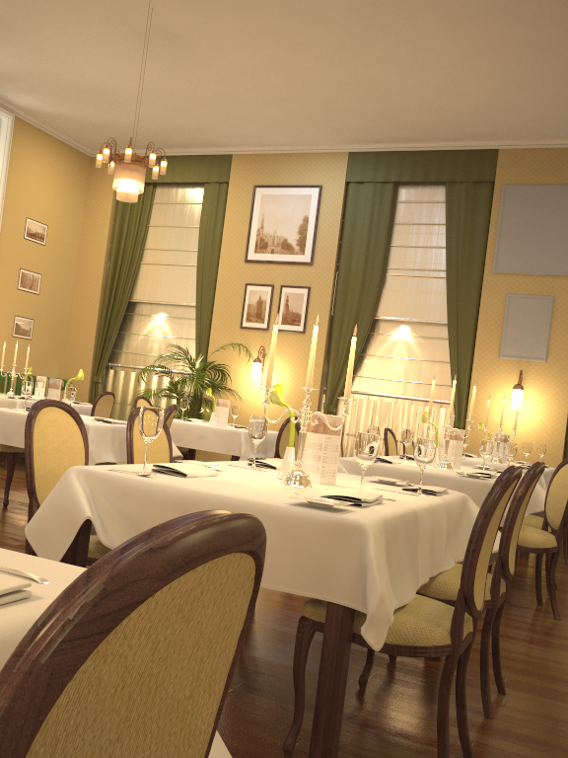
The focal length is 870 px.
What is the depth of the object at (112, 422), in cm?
650.4
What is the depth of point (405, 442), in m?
6.439
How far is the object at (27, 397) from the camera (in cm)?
669.3
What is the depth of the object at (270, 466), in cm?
402.4
